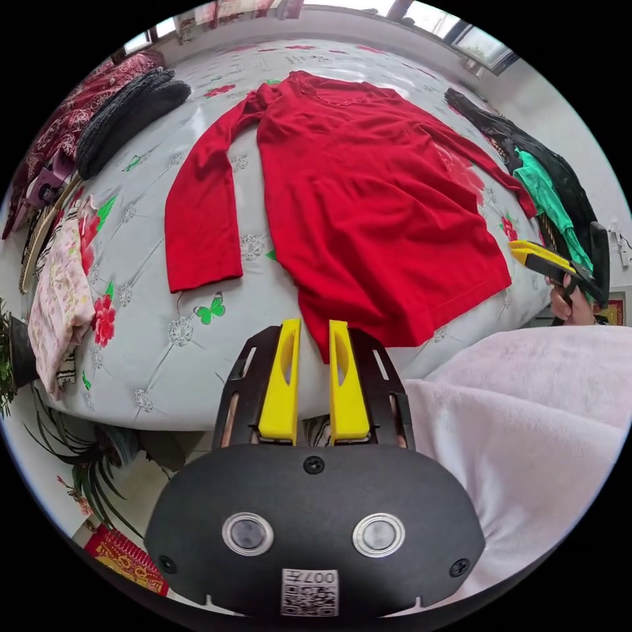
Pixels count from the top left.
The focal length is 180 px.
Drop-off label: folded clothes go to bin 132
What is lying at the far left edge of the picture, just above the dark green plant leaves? It is a pale pink patterned piece of fabric.
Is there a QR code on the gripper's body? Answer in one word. Yes
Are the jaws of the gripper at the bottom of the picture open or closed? Slightly open
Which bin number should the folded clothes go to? Bin 132
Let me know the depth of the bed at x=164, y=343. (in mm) Approximately 155 millimeters.
